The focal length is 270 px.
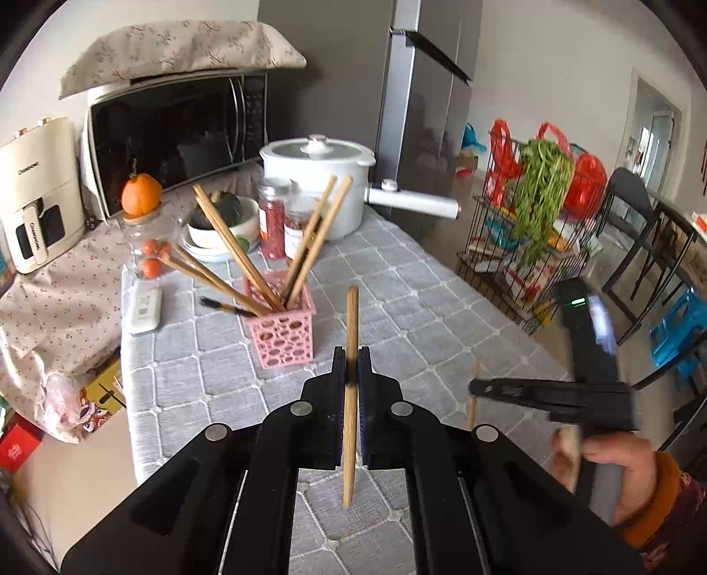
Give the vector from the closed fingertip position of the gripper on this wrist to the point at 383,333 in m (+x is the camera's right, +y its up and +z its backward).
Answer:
(0.044, -0.030, -0.265)

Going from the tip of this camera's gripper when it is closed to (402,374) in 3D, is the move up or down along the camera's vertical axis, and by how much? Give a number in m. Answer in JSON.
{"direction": "down", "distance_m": 0.077}

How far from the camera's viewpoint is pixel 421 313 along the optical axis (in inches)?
17.11

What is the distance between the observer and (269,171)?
1.545 feet

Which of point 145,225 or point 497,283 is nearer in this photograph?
point 145,225

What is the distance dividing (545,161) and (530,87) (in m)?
2.49

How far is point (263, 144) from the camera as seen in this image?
63.5cm

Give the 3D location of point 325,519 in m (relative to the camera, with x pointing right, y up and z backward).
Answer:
(-0.028, -0.226, -0.195)

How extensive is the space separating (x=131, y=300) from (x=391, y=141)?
0.71m

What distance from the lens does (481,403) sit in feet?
1.01

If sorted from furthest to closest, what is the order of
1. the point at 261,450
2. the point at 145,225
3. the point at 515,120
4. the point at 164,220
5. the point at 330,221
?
the point at 515,120 > the point at 164,220 > the point at 145,225 > the point at 330,221 > the point at 261,450

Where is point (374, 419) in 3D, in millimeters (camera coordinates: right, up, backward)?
(6, -39, -75)

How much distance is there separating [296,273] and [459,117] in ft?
3.82

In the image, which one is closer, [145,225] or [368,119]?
[145,225]

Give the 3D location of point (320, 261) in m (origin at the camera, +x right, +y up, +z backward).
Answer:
(-0.063, 0.053, -0.515)

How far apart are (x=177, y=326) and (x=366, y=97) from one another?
692 mm

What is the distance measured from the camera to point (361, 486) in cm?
22.7

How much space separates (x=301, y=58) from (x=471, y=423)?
0.82 m

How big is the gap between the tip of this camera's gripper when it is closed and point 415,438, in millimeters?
67

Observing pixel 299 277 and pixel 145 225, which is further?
pixel 145 225

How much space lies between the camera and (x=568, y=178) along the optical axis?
14.29 inches

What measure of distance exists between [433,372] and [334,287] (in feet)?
0.71

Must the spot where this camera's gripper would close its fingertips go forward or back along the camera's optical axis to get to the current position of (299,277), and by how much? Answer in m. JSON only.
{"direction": "forward", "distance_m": 0.177}

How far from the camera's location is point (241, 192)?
0.69 m

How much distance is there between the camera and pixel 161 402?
261mm

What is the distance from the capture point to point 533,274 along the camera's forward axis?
55.1cm

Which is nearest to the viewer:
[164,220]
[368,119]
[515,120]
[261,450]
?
[261,450]
